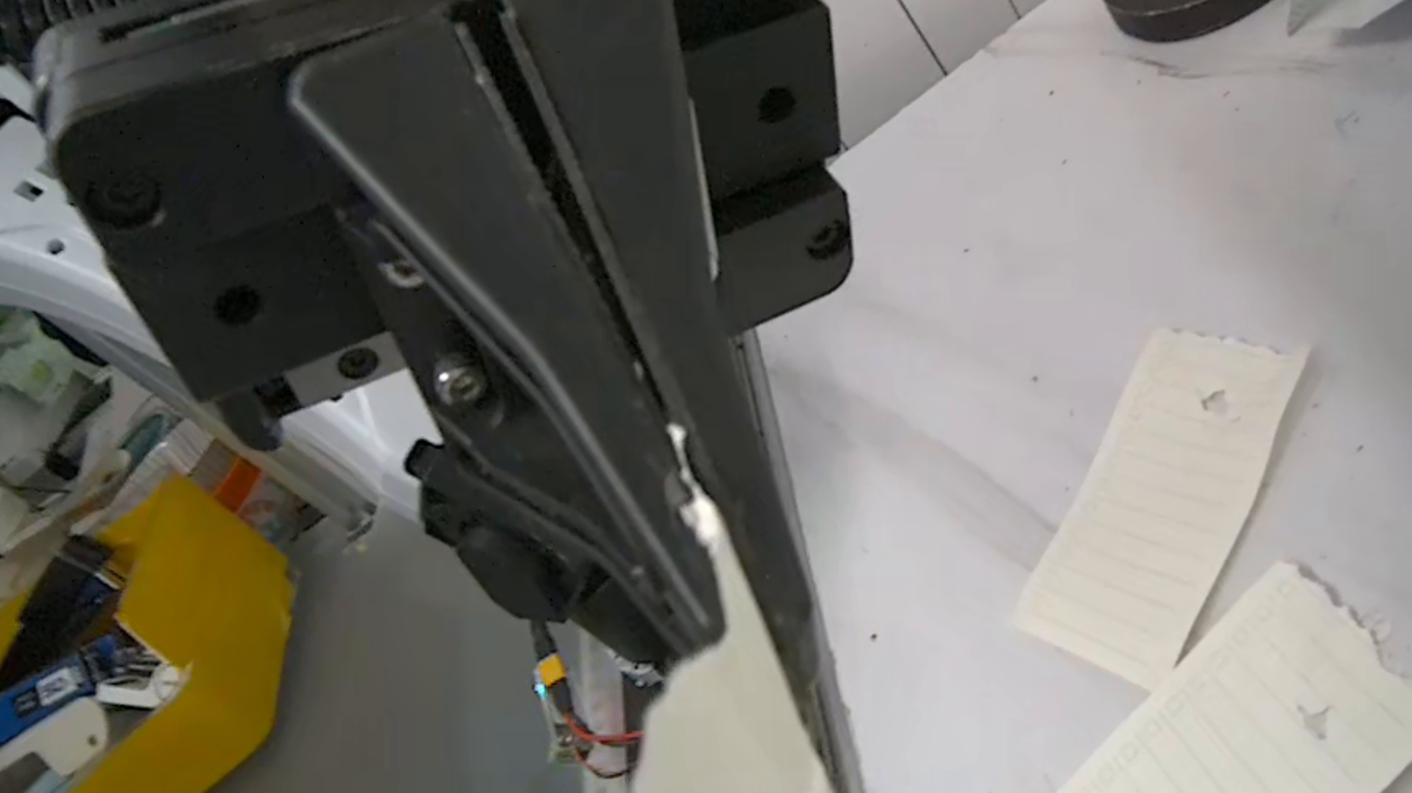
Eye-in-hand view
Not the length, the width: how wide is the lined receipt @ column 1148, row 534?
6.2 centimetres.
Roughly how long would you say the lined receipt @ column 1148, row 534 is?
12.7 centimetres.
